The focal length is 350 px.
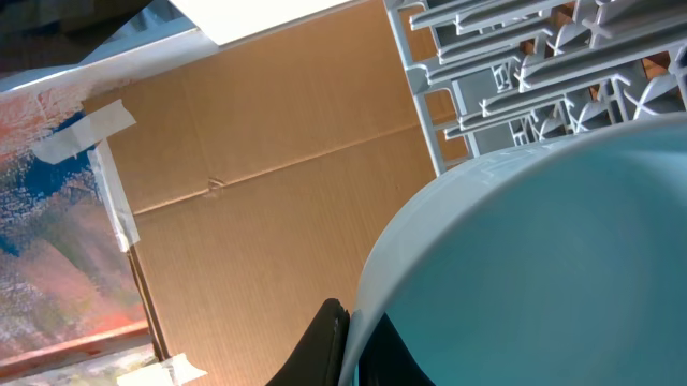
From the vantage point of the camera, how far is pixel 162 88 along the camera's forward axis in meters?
0.58

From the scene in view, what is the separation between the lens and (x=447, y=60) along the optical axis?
0.851 ft

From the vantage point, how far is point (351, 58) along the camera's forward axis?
551 mm

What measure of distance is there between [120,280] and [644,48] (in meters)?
0.72

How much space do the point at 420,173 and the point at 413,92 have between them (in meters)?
0.20

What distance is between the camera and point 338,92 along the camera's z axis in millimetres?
555

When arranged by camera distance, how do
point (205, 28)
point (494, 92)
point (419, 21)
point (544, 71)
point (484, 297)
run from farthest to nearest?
point (205, 28)
point (494, 92)
point (419, 21)
point (544, 71)
point (484, 297)

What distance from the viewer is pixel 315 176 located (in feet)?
1.85

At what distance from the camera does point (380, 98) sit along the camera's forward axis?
551 millimetres

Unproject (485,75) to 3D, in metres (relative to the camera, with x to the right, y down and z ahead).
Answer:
(0.141, -0.119, 0.350)

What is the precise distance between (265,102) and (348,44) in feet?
0.53

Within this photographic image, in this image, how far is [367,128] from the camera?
55.5 centimetres

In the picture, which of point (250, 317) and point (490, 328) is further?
point (250, 317)

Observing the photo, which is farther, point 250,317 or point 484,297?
point 250,317

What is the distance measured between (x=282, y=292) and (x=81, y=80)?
0.50m

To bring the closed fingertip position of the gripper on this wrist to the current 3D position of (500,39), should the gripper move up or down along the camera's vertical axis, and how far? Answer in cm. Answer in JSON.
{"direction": "up", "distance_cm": 14.9}

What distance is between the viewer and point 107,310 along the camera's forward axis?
0.60 m

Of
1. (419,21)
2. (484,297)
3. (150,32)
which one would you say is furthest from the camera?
(150,32)

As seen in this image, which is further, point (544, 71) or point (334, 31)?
point (334, 31)

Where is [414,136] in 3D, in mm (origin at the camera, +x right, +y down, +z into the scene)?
(108, -90, 551)

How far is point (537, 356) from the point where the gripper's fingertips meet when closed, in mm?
81

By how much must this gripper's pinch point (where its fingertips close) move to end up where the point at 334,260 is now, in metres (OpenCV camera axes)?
(-0.018, 0.074, 0.471)

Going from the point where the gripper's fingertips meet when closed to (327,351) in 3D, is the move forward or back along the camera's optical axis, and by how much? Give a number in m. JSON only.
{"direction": "back", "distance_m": 0.028}

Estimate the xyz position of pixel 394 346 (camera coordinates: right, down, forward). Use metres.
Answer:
(0.009, 0.030, 0.068)

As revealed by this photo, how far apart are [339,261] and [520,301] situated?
17.88 inches

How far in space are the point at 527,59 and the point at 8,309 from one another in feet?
2.89

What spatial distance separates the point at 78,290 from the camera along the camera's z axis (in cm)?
60.5
